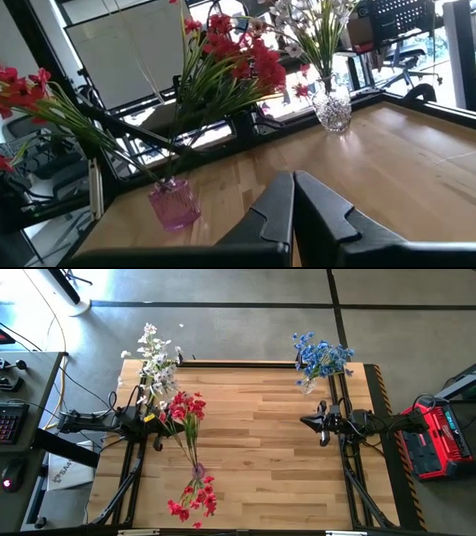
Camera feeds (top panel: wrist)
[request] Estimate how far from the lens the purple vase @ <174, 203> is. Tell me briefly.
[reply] Looking through the camera, the purple vase @ <174, 203> is about 509 millimeters away.
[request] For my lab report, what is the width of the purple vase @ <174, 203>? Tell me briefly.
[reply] The purple vase @ <174, 203> is roughly 68 millimeters across.
